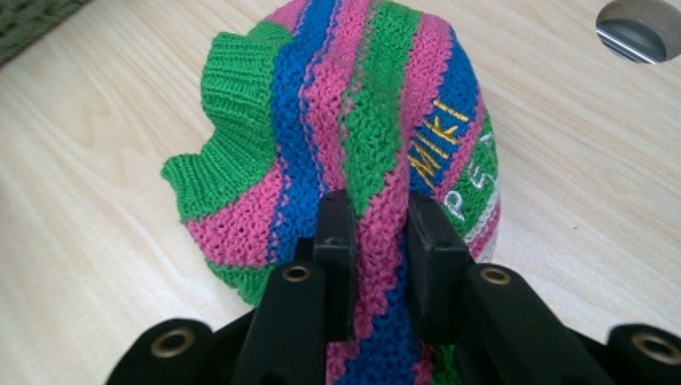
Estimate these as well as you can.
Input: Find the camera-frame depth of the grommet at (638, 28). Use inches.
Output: 8.4 in.
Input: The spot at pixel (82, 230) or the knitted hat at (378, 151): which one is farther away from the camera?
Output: The spot at pixel (82, 230).
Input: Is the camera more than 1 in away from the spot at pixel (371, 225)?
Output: Yes.
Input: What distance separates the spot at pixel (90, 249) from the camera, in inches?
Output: 7.9 in.
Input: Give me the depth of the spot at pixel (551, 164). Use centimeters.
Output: 18.4 cm.
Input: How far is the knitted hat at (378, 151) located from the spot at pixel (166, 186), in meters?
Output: 0.163 m.
